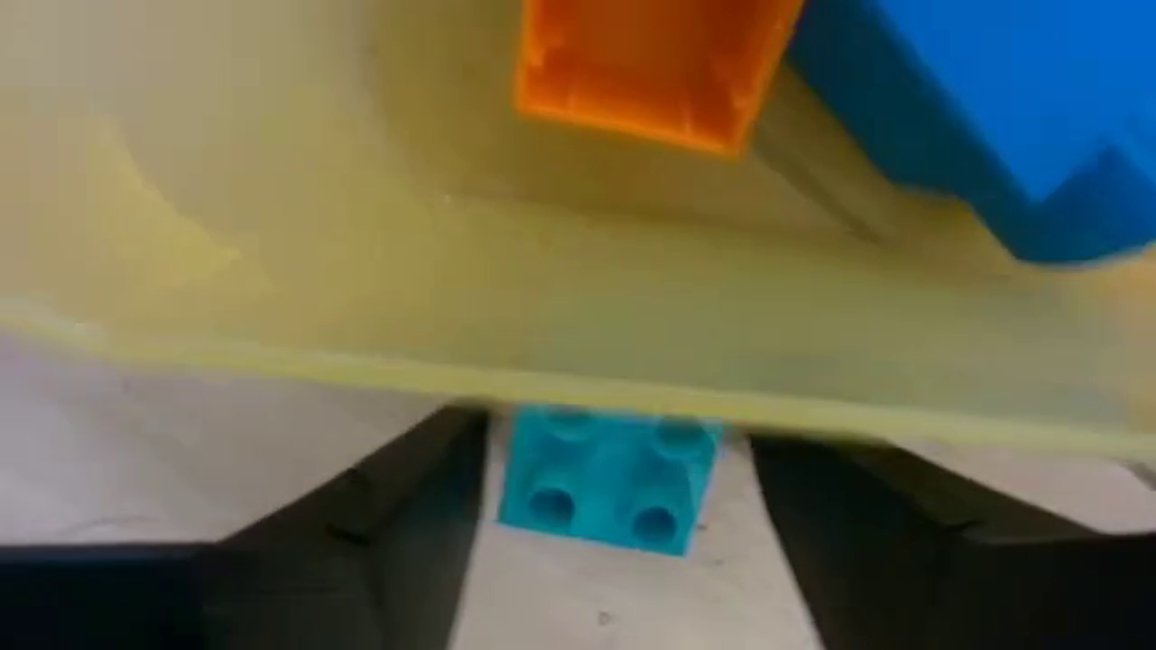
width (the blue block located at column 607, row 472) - 3.1 centimetres.
